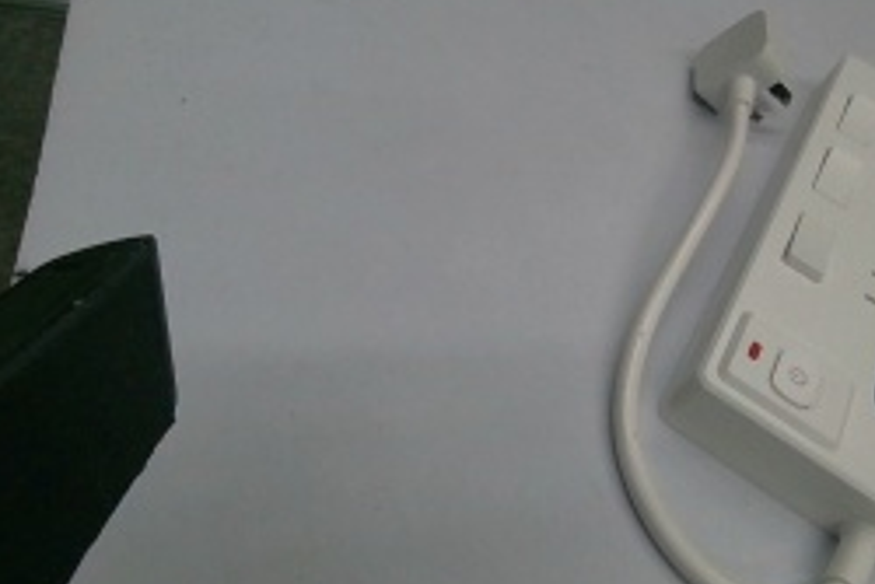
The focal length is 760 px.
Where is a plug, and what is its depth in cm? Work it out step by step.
Position in the image: (736, 57)
Opposite edges: (695, 87), (774, 58)
Apparent span = √((774 - 695)² + (87 - 58)²) = 84 px
Real span ≈ 3.3 cm
Distance = focal length · real span / apparent span = 760 · 3.3 / 84 = 29.9 cm
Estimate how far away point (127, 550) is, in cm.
17.1
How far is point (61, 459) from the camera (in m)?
0.070
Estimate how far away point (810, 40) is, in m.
0.388
